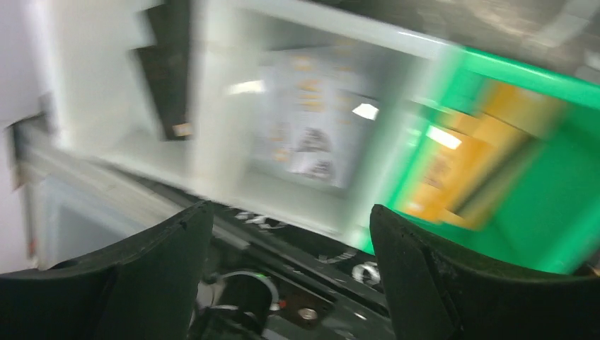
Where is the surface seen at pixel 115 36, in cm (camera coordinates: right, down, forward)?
(-14.2, -10.8, 24.0)

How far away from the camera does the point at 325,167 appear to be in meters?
0.27

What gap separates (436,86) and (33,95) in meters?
0.40

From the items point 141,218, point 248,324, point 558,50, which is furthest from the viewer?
point 141,218

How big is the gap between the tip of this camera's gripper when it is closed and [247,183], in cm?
13.1

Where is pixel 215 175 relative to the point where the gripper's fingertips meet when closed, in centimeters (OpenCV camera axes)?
(-5.4, -1.6, 6.9)

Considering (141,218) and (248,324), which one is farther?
(141,218)

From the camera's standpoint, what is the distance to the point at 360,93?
234 mm

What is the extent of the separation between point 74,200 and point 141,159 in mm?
184

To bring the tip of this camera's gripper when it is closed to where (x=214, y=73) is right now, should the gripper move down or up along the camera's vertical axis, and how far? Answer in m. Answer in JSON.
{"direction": "up", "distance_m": 0.077}

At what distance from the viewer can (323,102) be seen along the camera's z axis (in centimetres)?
24.3

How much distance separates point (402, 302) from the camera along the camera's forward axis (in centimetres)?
10.5

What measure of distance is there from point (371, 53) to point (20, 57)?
332 millimetres

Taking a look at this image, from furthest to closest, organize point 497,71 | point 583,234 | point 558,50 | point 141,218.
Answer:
point 141,218 → point 558,50 → point 583,234 → point 497,71

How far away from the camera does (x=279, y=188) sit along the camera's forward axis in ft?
0.91

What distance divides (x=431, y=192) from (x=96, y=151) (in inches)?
11.31

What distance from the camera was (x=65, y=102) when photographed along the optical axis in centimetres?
21.6

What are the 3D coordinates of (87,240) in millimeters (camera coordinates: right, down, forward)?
(-287, 93, 419)

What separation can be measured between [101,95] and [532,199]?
340mm

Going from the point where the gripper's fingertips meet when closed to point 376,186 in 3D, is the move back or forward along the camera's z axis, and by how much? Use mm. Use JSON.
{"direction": "forward", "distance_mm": 41}

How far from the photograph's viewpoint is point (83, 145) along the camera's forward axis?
24.2 centimetres

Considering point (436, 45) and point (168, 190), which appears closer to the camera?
point (436, 45)

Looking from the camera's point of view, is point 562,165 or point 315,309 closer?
point 562,165

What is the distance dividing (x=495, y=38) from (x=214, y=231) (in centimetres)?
32.0

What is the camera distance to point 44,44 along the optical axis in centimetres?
19.4

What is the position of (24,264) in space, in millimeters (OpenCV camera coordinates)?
(-410, 139, 458)

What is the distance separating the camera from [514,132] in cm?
22.3
